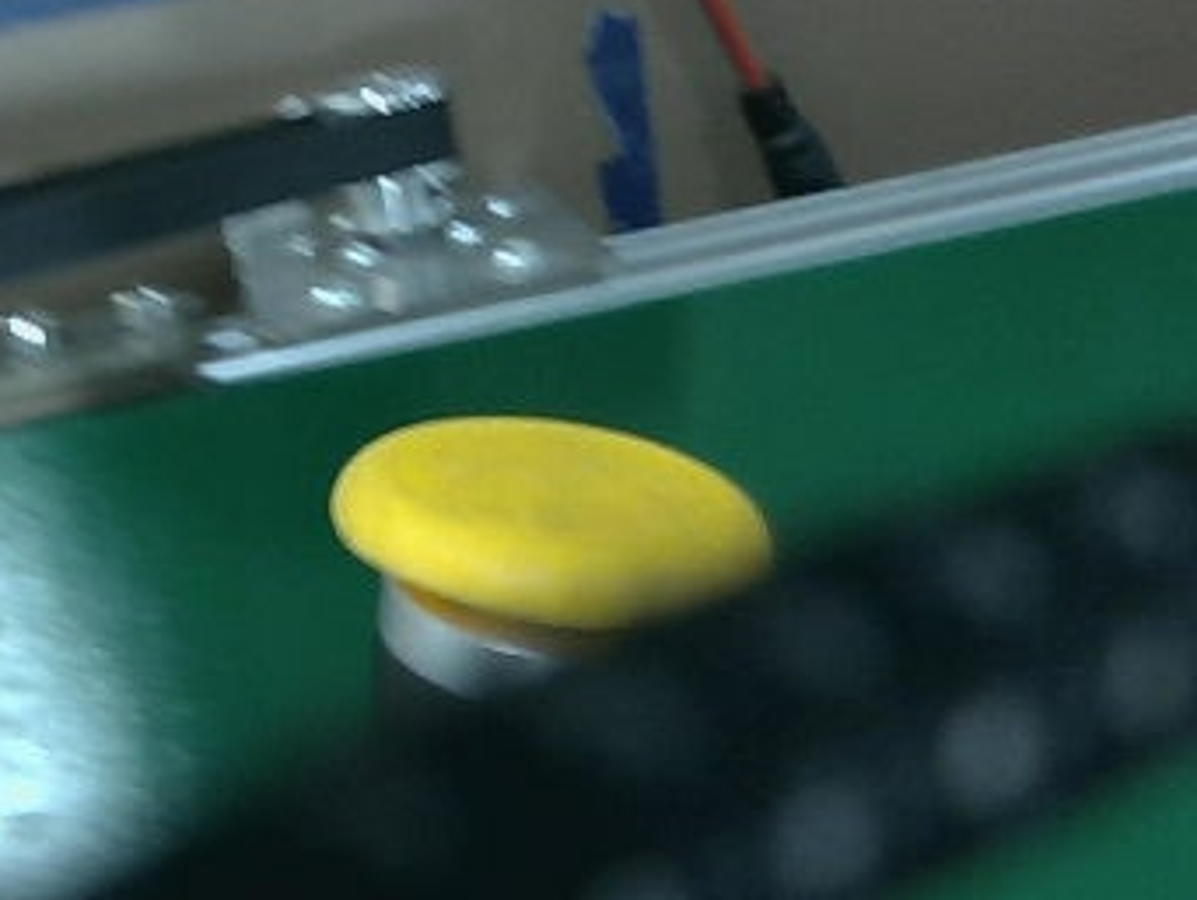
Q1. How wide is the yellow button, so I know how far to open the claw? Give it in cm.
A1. 3.6 centimetres.

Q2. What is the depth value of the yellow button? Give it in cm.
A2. 16.6 centimetres.

